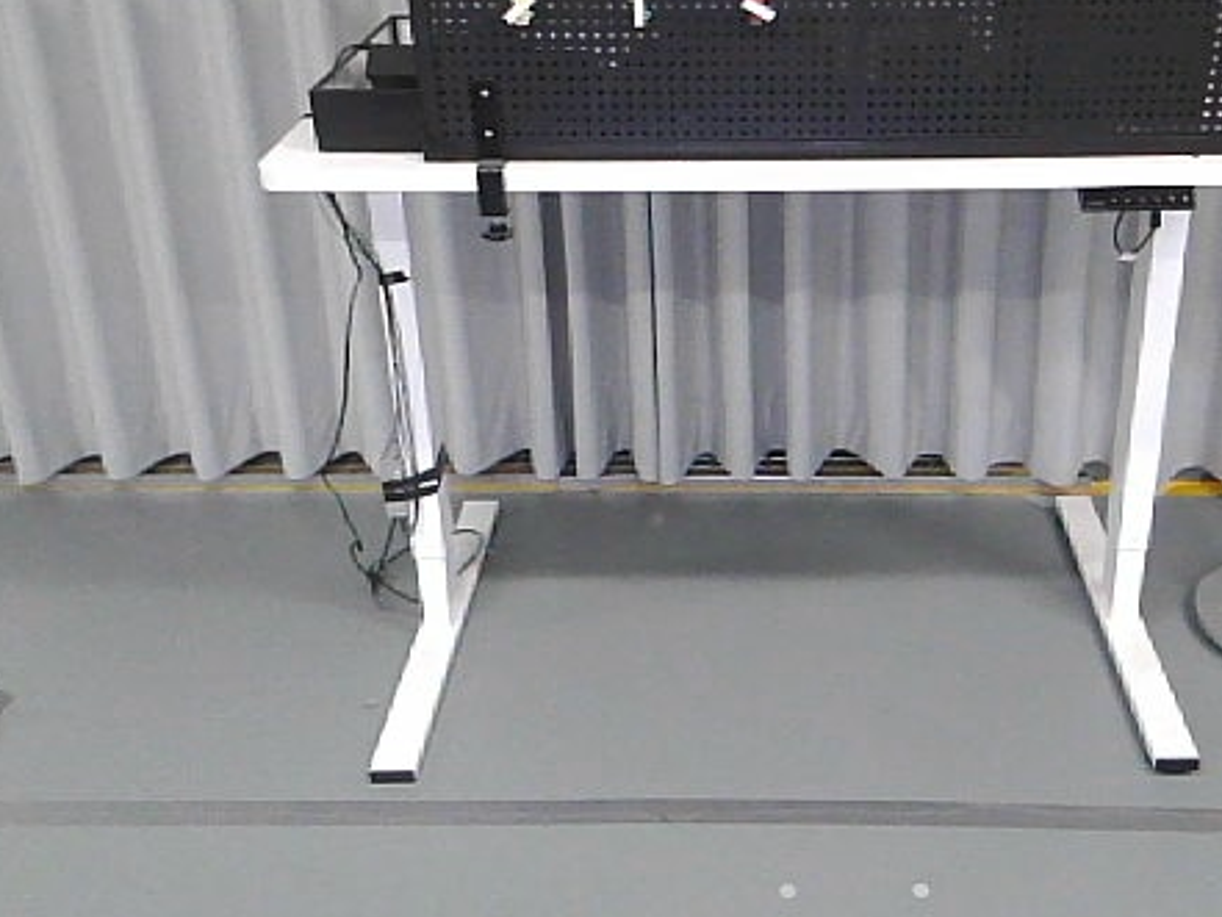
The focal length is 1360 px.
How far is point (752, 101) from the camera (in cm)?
149.4
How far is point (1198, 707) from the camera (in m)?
2.00
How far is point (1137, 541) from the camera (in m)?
2.04
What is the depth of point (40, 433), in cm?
249.9
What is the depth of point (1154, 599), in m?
2.20
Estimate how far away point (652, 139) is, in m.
1.53
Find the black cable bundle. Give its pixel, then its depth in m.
(375, 455), 2.480 m
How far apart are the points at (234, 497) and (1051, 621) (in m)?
1.49
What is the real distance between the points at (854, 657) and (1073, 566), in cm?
42.6
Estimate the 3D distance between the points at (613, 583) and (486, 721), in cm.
33.5
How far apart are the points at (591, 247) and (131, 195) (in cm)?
82.0
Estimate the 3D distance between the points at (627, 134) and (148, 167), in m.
1.24
